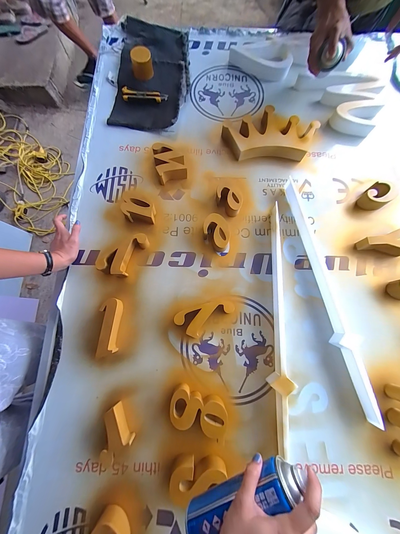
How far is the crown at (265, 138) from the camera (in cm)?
61.5
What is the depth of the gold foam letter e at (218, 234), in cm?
53.7
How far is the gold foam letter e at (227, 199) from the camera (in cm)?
56.3
